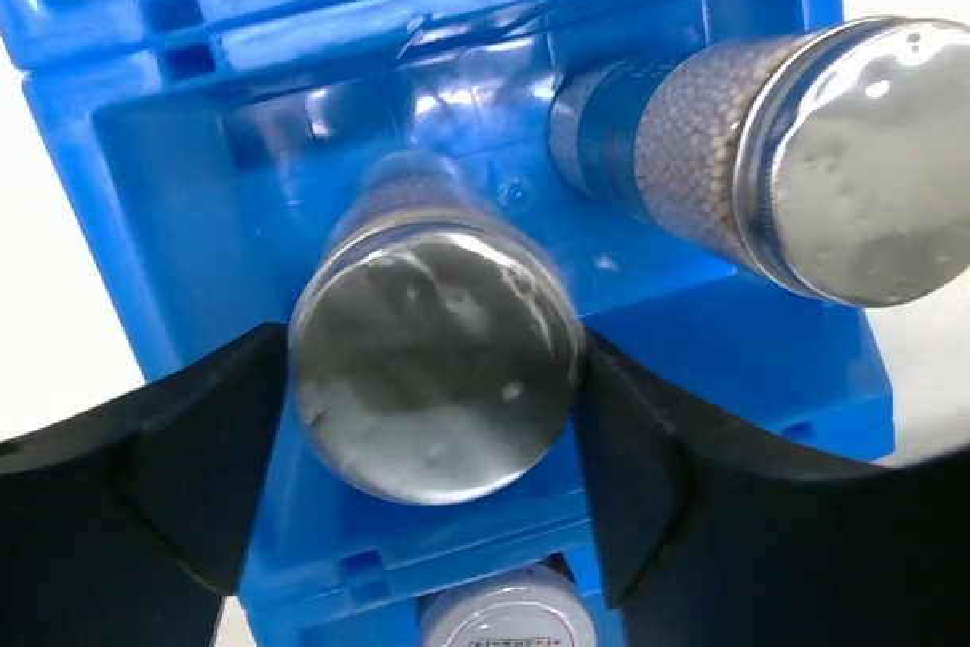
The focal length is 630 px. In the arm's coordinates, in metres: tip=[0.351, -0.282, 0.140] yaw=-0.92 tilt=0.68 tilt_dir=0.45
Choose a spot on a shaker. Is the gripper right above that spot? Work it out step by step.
Shaker: pixel (807, 155)
Where the gripper would land: (423, 340)
Gap right in the image ≈ 0.070 m
Gap up in the image ≈ 0.045 m
Image right, in the arm's axes = (cos(yaw), sin(yaw)) = (cos(-0.92), sin(-0.92)) = (0.606, -0.796)
Image up, in the arm's axes = (-sin(yaw), cos(yaw)) = (0.796, 0.606)
Move = gap right × image right + gap up × image up = 0.070 × (0.606, -0.796) + 0.045 × (0.796, 0.606) = (0.078, -0.028) m
New position = tip + move = (0.351, -0.282) + (0.078, -0.028) = (0.429, -0.310) m
Distance to move = √(0.078² + (-0.028)²) = 0.083 m
Lined up (within 0.02 m)? 0.083 ≥ 0.02, so no
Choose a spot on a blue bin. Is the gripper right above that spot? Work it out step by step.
Blue bin: pixel (229, 40)
Where the gripper would land: (423, 340)
Gap right in the image ≈ -0.043 m
Gap up in the image ≈ 0.069 m
Image right, in the arm's axes = (cos(yaw), sin(yaw)) = (cos(-0.92), sin(-0.92)) = (0.606, -0.796)
Image up, in the arm's axes = (-sin(yaw), cos(yaw)) = (0.796, 0.606)
Move = gap right × image right + gap up × image up = -0.043 × (0.606, -0.796) + 0.069 × (0.796, 0.606) = (0.029, 0.076) m
New position = tip + move = (0.351, -0.282) + (0.029, 0.076) = (0.380, -0.206) m
Distance to move = √(0.029² + 0.076²) = 0.081 m
Lined up (within 0.02 m)? 0.081 ≥ 0.02, so no
